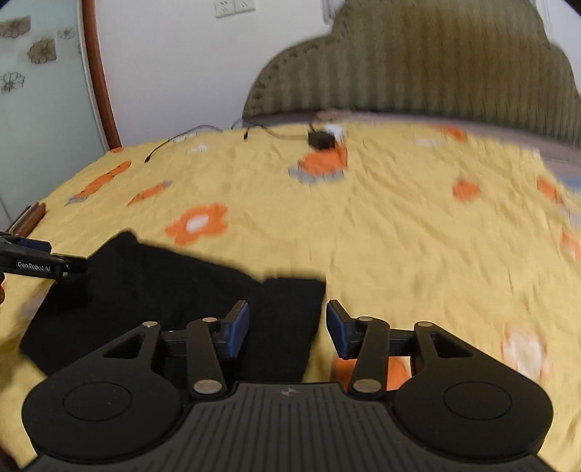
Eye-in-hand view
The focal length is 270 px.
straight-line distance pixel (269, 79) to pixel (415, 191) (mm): 880
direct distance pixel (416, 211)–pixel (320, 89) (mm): 865
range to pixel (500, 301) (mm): 204
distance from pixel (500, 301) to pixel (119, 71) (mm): 1614
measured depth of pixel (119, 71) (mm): 955
